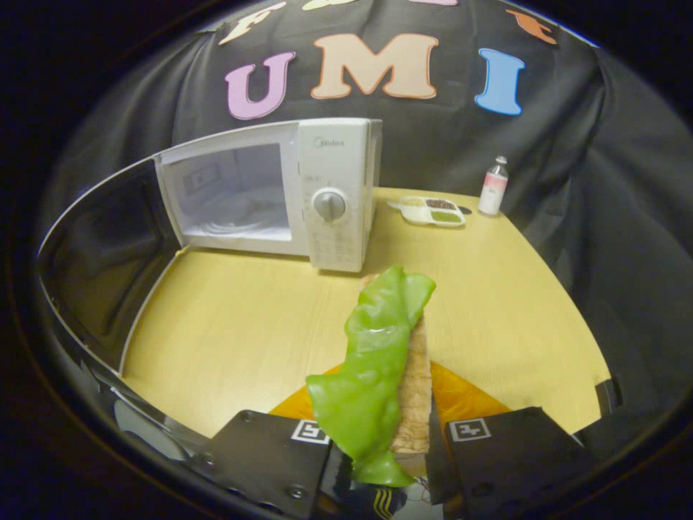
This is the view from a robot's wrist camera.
In terms of depth, which comes first from the camera: the spot at column 299, row 424 or the spot at column 521, row 280? -> spot at column 299, row 424
does the spot at column 266, row 256 exceed 20 centimeters in distance from the camera
True or false? -> True.
please estimate depth for the spot at column 380, row 256
Give it in cm. Just the number. -> 42.4
What's the camera's distance to the spot at column 499, row 124 (cm)? Just the number. -> 49.0
Camera-to-spot at column 254, row 406 range (cm)? Just the number. -> 20.0
What is the depth value of the spot at column 488, row 219 (cm)? Just the number. -> 55.7
